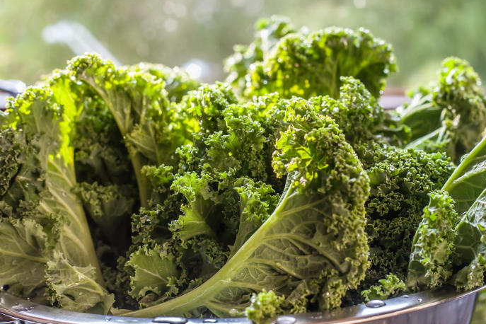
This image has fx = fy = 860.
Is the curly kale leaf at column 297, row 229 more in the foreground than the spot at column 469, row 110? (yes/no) yes
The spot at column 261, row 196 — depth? 478mm, roughly.
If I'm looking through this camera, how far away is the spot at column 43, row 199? It's about 509mm away.
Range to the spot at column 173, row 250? Close to 496mm.
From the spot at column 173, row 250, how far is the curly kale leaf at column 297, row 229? Around 84mm.
